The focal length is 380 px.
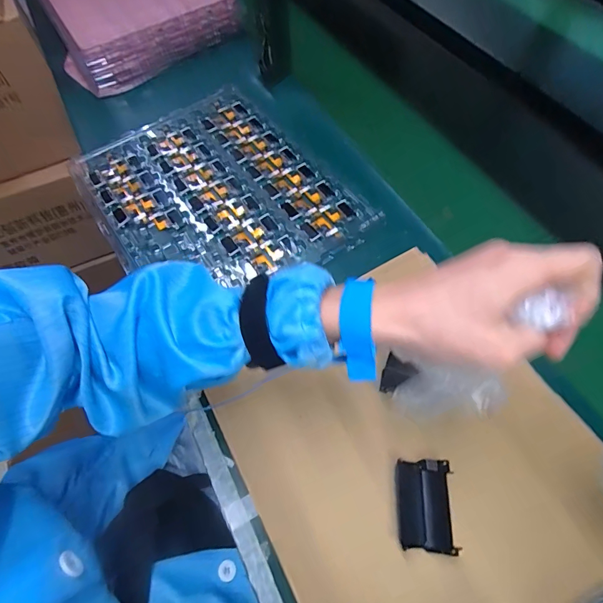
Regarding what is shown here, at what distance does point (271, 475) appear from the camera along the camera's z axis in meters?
0.366

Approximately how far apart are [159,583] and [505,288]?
41.1 centimetres

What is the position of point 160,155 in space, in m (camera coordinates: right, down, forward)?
(-0.211, -0.219, 0.573)

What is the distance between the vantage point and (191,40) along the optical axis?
27.02 inches

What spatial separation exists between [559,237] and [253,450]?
3.454ft

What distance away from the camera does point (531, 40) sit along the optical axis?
2.865 feet

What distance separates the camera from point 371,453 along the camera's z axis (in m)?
0.364

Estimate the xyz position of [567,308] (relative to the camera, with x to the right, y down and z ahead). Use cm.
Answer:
(15.6, 0.4, 22.4)

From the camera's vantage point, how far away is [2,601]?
9.13 inches

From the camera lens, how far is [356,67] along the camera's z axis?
947 mm

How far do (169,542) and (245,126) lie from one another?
1.851 feet

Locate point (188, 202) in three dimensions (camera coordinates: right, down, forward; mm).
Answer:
(-155, -136, 527)

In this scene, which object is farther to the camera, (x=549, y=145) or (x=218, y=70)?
(x=549, y=145)

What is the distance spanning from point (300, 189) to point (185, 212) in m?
0.159

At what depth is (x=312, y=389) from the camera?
0.378 m

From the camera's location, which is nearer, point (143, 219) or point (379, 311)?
point (379, 311)

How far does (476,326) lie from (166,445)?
414 millimetres

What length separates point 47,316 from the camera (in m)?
0.259

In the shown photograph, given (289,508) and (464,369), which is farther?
(289,508)

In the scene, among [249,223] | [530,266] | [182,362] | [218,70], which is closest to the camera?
[530,266]

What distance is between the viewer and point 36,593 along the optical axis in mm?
245

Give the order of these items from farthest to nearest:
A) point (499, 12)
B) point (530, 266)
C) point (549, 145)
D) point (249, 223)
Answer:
point (549, 145), point (499, 12), point (249, 223), point (530, 266)

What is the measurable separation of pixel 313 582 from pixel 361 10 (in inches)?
40.93
